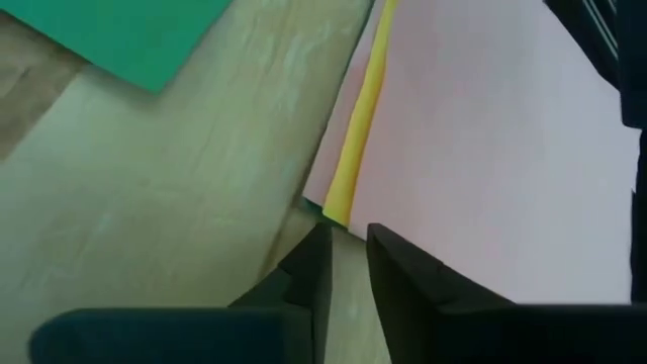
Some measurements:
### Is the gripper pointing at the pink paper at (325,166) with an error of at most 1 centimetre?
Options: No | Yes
No

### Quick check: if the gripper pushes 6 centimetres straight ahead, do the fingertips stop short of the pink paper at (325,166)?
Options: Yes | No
No

